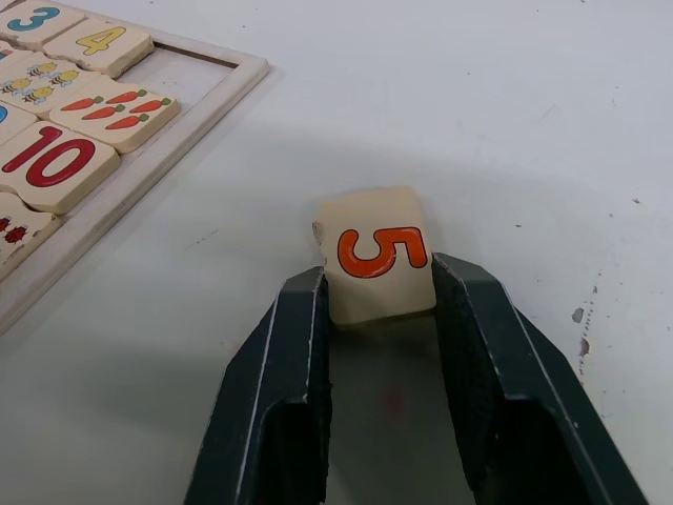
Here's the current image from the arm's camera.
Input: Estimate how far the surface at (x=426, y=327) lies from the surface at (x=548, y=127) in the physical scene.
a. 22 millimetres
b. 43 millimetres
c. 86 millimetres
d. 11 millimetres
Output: c.
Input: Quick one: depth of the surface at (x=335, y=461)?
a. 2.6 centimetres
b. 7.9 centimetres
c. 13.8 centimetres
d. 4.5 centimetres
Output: b.
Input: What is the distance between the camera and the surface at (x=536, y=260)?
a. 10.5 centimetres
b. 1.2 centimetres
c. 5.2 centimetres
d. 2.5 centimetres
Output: a.
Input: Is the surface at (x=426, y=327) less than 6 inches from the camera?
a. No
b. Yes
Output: b.
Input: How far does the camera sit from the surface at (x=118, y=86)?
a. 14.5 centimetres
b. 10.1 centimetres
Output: a.
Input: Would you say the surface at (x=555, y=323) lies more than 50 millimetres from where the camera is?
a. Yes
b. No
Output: a.
